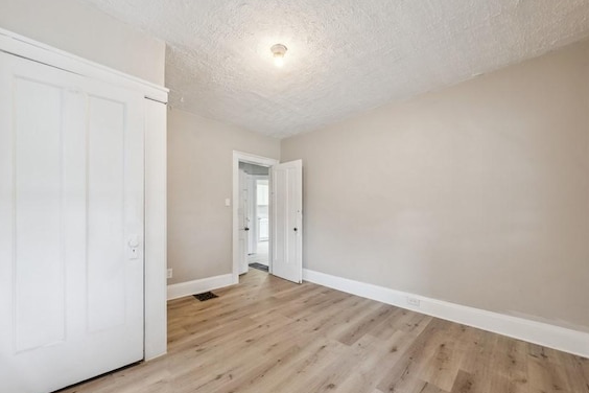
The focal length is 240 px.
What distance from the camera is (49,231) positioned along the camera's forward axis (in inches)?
58.5

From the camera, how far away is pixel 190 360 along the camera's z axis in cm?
188

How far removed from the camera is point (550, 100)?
7.27 ft

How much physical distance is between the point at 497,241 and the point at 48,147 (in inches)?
150

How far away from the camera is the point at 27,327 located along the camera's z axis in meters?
1.40

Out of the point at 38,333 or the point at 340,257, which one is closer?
the point at 38,333

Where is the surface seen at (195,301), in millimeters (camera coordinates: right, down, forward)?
(-1326, 1420, 3103)

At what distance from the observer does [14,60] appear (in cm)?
143

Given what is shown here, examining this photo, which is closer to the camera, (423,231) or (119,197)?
(119,197)

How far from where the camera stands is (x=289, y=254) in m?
4.19

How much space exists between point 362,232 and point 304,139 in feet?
6.46

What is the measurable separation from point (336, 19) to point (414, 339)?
2851mm

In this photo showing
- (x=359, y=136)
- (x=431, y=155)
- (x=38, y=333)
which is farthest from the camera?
(x=359, y=136)

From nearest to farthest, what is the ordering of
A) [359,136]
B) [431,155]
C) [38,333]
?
[38,333]
[431,155]
[359,136]

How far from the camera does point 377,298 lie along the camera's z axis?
320 cm

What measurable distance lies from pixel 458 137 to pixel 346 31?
174 centimetres

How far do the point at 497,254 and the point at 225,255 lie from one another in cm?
350

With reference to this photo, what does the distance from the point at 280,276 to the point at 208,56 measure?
3.53 metres

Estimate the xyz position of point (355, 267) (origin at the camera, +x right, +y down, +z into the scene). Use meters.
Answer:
(0.91, 1.06, 3.50)

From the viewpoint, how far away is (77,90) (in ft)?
5.32

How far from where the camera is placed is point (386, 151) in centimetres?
327

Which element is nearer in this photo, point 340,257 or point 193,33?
point 193,33

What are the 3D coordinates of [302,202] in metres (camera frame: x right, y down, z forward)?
(0.14, 0.12, 4.18)
